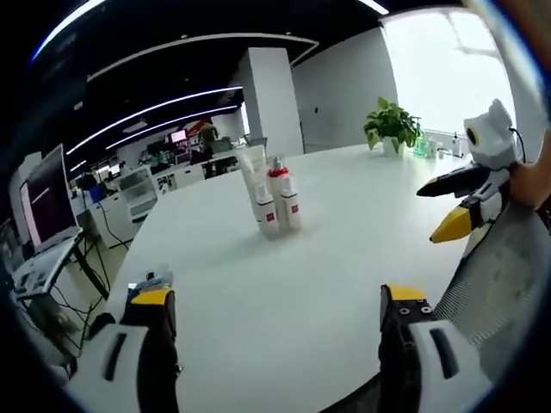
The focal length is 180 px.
Query: How long would a straight line from the white tube at (255, 176) to the spot at pixel (399, 90) be? No need to be exact.
Result: approximately 254 centimeters
Query: For this photo, is the large white bench at (345, 223) or the spot at pixel (411, 235) closer to the camera?
Result: the spot at pixel (411, 235)
Query: Looking at this photo, what's the depth of the white tube at (255, 176)? No need to be exact.
Result: approximately 34 centimeters
Query: How far do you reckon the potted plant at (392, 125) is from the red-capped bottle at (285, 194)? No need to be exact.
Result: approximately 86 centimeters
